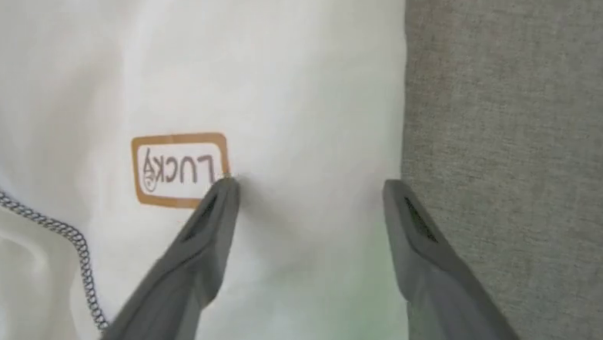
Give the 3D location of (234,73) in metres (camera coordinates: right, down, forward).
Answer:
(-0.020, -0.029, 0.111)

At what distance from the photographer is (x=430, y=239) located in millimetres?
89

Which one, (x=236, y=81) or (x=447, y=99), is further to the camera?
(x=447, y=99)

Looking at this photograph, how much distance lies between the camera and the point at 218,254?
9.0 cm

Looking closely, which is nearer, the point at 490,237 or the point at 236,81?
the point at 236,81

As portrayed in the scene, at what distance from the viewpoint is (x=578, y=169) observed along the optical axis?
13.2 cm

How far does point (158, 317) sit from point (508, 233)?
12.0cm

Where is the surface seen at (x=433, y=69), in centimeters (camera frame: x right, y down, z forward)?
(4.9, -3.7, 13.7)

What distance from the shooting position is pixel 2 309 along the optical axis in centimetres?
14.5

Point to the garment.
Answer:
[167,18]

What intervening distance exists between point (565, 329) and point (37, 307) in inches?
7.73

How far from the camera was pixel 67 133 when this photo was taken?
0.452 ft

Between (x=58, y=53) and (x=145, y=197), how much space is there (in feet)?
0.193

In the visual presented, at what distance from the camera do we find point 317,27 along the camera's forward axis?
10.1 cm

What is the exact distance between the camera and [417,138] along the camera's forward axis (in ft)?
0.454

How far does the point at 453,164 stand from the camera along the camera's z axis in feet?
0.451

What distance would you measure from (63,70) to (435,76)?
5.23 inches
